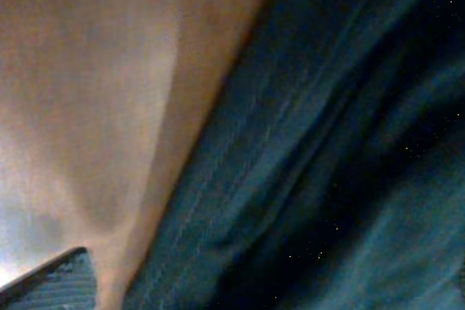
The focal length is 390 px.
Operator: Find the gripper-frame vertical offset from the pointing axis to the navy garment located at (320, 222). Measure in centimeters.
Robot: Move 2.2cm down.
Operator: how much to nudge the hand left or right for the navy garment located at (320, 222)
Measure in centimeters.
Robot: 1.5cm right or so.
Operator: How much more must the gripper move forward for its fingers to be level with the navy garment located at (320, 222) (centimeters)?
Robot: The navy garment located at (320, 222): 4.3cm.
